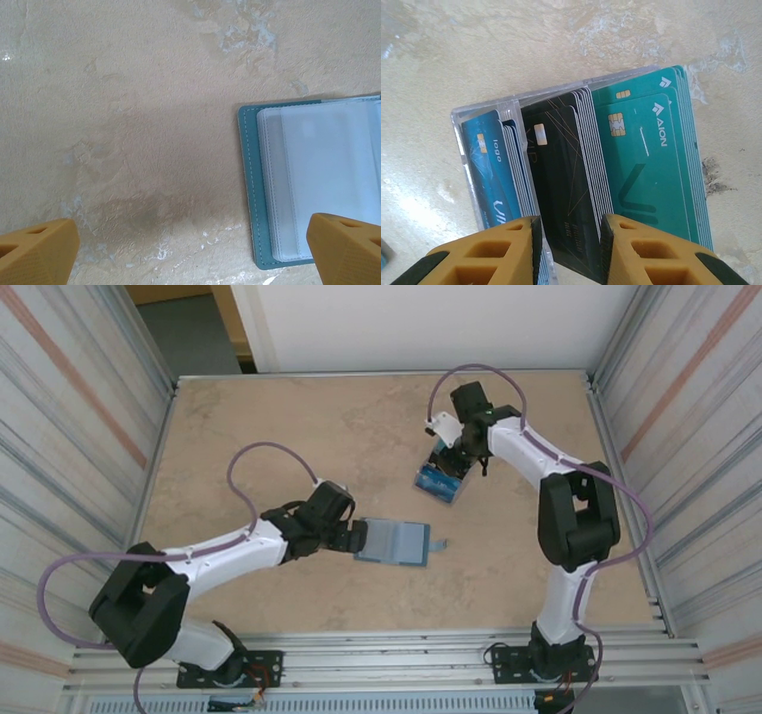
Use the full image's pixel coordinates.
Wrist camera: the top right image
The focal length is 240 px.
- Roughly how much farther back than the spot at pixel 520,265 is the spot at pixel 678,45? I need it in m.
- 0.103 meters
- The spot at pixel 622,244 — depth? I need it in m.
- 0.068 meters
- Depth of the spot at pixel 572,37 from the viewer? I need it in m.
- 0.161 meters
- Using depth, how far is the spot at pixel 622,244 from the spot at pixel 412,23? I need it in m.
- 0.181 meters
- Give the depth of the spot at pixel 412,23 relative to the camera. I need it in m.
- 0.152 meters
